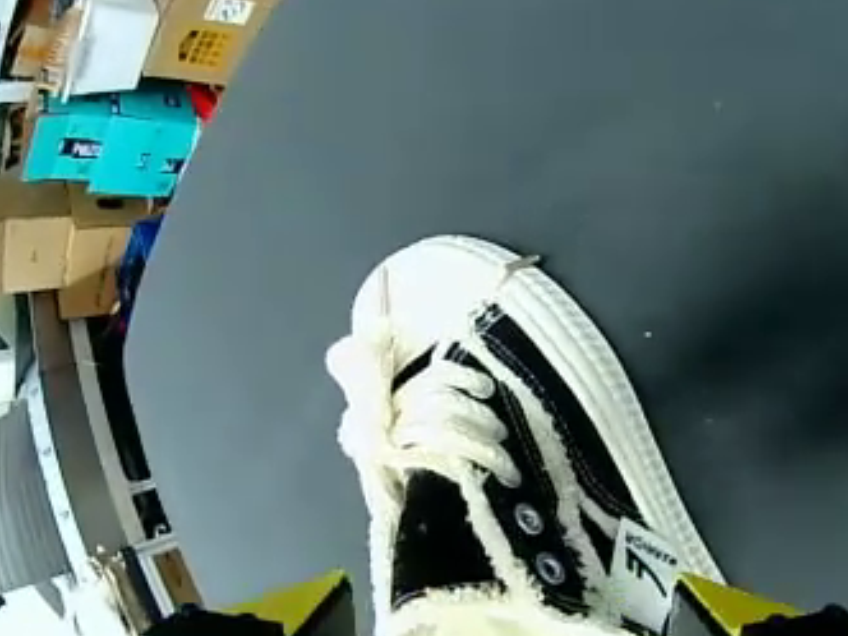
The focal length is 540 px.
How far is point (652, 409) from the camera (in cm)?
21.9
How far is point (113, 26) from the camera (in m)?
0.85
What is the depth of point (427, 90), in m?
0.26
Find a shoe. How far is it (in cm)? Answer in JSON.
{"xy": [507, 466], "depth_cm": 17.4}
